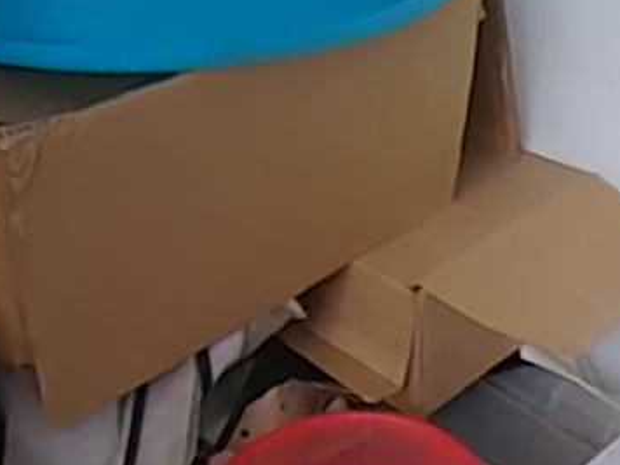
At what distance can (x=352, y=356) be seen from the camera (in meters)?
0.718

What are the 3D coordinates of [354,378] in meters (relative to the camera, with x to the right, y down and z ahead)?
(0.030, 0.100, 0.719)

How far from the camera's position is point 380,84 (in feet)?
2.240

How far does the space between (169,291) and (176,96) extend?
12.4 cm

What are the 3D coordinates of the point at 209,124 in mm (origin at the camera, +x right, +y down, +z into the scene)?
(-56, -61, 604)

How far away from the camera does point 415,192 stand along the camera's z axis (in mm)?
738

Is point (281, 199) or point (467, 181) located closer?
point (281, 199)

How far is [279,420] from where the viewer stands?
2.325 feet

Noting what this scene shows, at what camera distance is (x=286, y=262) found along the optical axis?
69.3cm

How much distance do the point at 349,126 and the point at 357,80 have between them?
0.029 meters

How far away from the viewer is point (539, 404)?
2.563ft

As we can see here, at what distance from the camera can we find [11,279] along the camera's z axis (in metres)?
0.538

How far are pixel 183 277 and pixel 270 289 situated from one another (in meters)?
0.076

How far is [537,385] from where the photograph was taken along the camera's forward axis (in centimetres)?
78.5

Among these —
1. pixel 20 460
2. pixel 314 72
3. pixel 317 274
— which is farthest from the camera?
pixel 317 274

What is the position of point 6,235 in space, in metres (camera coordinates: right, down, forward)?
(-0.149, 0.002, 0.522)

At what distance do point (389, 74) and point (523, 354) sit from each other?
0.835 feet

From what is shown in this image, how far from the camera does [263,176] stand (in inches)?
25.74

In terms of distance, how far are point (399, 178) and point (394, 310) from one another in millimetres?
90

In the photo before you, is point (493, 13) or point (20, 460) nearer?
point (20, 460)

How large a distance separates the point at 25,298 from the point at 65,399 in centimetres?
7.8

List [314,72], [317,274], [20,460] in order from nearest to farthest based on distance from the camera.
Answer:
[20,460], [314,72], [317,274]

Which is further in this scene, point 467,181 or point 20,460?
point 467,181
